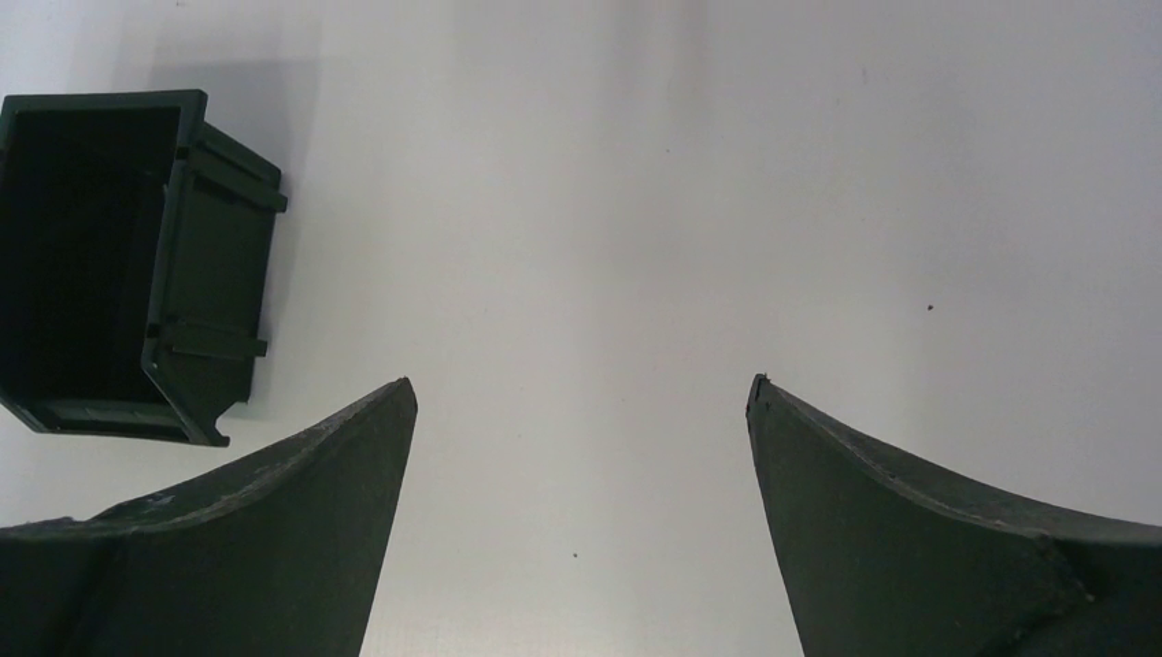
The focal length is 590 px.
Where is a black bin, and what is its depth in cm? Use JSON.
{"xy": [143, 199], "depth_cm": 37.6}
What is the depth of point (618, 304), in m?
0.321
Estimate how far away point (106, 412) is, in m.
0.312
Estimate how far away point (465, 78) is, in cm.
35.8
